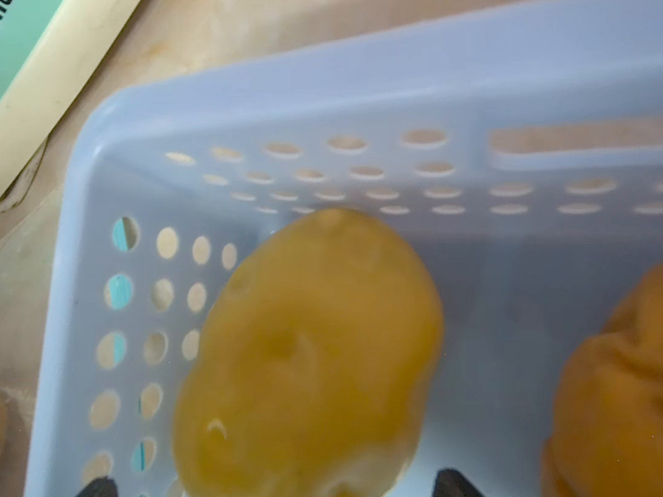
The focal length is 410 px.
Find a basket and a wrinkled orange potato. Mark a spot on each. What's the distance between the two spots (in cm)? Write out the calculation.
Basket: at (361, 122), depth ≈ 7.5 cm
Wrinkled orange potato: at (300, 405), depth ≈ 9.3 cm
Gap in the image plane ≈ 5.5 cm
Depth gap = 9.3 − 7.5 = 1.8 cm
Distance = √(gap in the image plane² + depth gap²) = √(5.5² + 1.8²) = 5.8 cm
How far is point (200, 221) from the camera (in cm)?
13.1
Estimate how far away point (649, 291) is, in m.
0.078
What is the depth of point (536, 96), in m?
0.061
